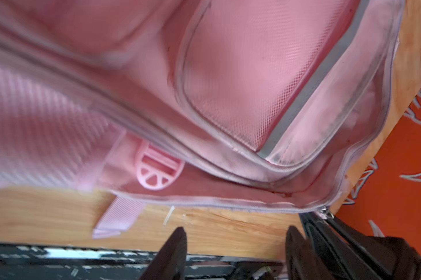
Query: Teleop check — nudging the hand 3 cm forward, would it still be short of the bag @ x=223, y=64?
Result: yes
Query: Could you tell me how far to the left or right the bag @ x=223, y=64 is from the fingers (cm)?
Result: I'd say 0.6 cm left.
